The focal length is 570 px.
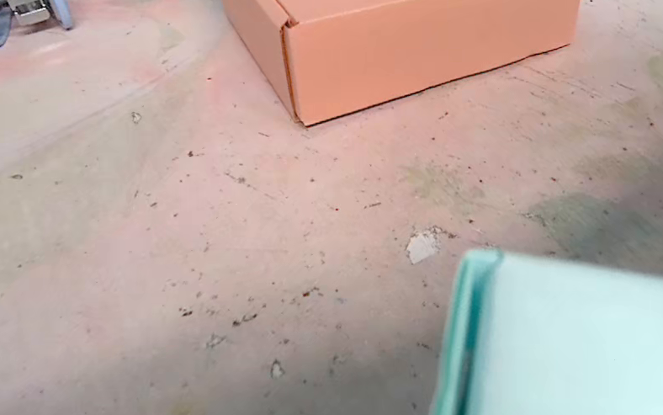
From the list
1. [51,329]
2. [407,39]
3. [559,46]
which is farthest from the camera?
[559,46]

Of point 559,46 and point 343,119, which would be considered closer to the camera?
point 343,119

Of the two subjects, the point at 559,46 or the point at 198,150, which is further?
the point at 559,46

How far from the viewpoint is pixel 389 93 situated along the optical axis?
0.810 feet

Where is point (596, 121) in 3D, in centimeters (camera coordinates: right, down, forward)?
(11.7, -3.5, 23.2)

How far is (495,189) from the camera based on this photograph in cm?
21.0

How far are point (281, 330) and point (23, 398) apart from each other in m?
0.069

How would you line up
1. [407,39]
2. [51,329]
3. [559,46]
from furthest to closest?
[559,46], [407,39], [51,329]

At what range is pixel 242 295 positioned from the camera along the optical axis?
188 mm

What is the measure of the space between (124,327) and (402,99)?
13.9 centimetres

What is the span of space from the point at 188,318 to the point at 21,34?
202 millimetres

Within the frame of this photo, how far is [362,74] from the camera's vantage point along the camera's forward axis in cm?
23.7

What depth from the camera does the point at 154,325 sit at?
184mm

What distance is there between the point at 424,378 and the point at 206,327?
0.222ft

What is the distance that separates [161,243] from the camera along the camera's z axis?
0.677 feet

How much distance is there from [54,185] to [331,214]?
0.344 feet

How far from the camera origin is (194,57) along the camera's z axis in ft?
0.945

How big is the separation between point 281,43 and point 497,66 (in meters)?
0.106

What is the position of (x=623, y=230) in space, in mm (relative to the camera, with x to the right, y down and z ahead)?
(106, 8, 190)

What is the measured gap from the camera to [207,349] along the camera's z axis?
17.6cm

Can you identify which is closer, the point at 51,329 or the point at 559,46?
the point at 51,329

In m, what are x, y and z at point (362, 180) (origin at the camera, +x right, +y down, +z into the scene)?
(0.013, -0.009, 0.219)

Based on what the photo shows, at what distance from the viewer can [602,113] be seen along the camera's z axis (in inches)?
9.28
